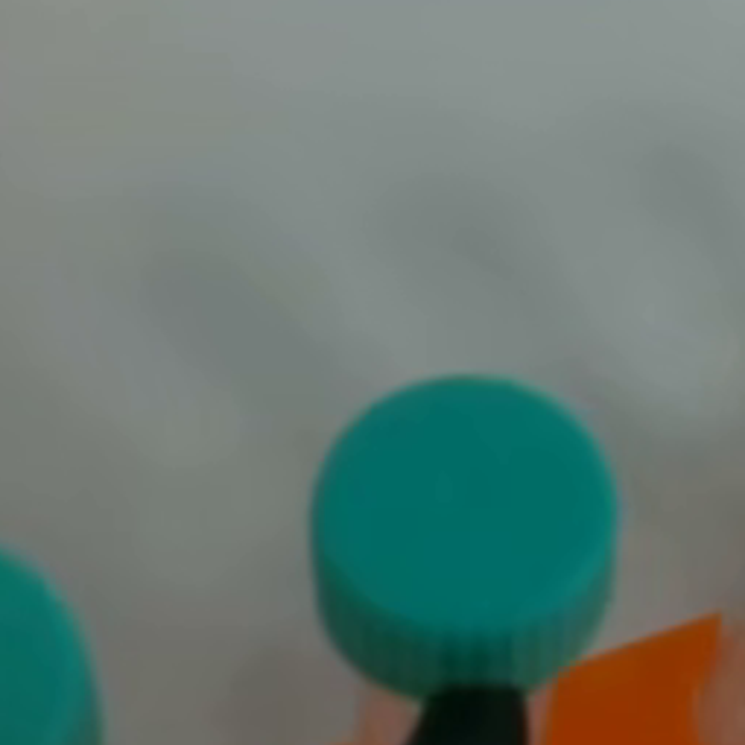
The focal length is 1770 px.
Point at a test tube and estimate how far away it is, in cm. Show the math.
Location: (465, 501)
Endpoints: (319, 607), (611, 552)
Size in the image = sqrt((611 - 319)^2 + (607 - 552)^2) = 297 px
True size: about 2.0 cm
Distance = focal length * true size / size in the image = 1770 * 2.0 / 297 = 11.9 cm
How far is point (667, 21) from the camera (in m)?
0.325
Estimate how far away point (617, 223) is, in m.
0.295
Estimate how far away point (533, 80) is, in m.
0.313
